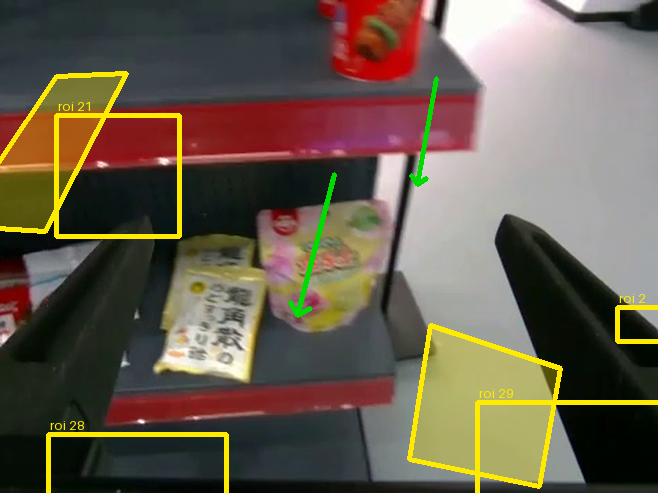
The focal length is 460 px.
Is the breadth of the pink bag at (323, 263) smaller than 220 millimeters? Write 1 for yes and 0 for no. 1
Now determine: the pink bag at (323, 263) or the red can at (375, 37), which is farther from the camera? the pink bag
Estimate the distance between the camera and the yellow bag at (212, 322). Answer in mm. 682 millimeters
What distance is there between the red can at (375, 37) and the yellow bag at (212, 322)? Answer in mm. 479 millimeters
